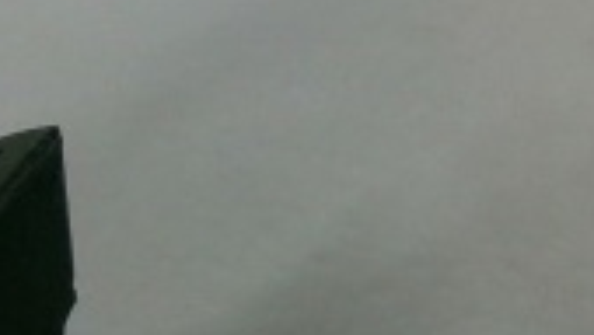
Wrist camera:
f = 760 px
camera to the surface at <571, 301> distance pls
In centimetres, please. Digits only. 13.6
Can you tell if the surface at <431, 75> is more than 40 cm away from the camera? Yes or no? No
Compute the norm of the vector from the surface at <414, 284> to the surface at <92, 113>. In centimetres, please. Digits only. 7.3
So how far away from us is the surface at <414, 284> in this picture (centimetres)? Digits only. 13.8
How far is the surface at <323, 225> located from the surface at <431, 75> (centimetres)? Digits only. 3.9
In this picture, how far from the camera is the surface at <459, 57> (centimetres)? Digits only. 15.7
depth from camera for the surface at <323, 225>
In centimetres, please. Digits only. 14.4
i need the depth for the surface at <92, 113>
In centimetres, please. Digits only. 15.6
